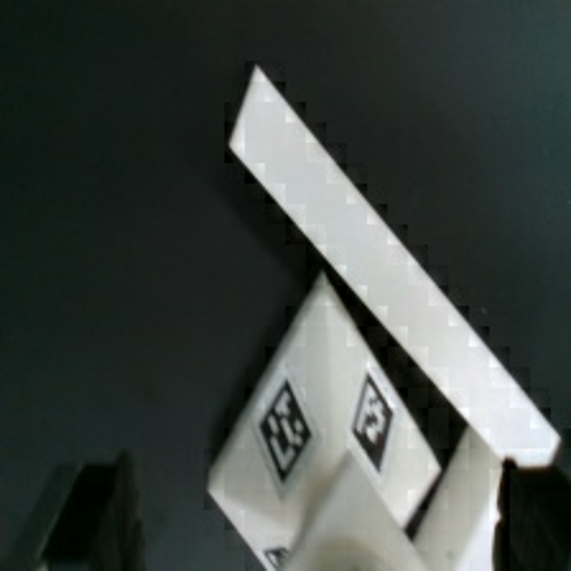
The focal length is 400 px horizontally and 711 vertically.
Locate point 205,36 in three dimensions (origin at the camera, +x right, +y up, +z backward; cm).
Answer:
(-3.8, 6.1, -18.1)

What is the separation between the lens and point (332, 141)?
7.53 inches

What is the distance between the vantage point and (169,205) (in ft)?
0.628

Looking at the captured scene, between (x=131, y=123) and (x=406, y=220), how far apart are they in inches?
5.25

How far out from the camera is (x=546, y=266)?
0.684ft

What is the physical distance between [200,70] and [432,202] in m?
0.117

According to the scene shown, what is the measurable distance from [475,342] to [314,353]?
0.235 ft

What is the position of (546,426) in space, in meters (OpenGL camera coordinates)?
(0.121, -0.039, -0.190)

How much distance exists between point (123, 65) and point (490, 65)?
0.554 feet

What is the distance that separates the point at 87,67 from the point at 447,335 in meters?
0.173

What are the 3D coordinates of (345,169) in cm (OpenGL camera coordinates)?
(2.7, 3.0, -19.4)

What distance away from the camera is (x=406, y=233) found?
20.1 centimetres

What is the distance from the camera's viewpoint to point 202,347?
204mm

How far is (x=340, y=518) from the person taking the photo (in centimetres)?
15.1

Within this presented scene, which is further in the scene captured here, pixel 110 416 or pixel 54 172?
pixel 110 416

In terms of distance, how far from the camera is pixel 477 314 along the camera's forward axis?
21.0cm

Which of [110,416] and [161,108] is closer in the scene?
[161,108]

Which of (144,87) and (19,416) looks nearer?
(144,87)

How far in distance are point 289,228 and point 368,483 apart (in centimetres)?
7.9

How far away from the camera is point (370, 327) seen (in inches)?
8.14

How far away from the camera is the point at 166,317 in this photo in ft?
0.656
